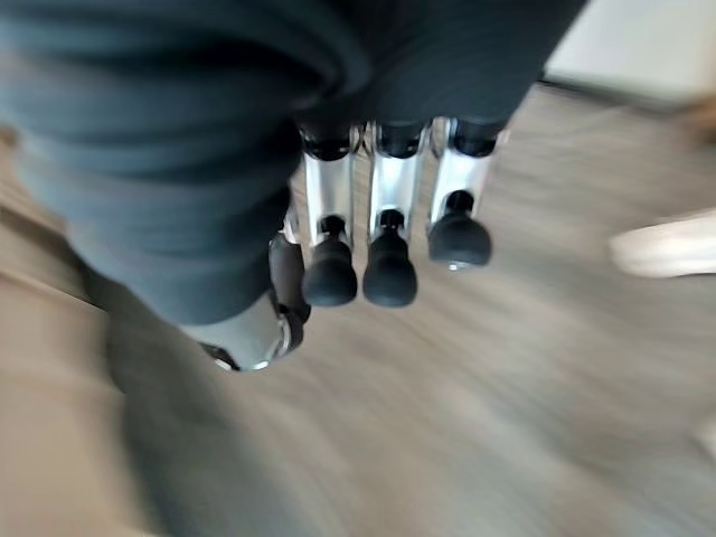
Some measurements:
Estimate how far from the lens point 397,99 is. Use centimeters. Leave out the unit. 7.5
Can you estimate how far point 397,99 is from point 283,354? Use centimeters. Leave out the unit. 12.2
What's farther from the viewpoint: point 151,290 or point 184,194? point 151,290
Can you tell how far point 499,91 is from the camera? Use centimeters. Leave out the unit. 7.5
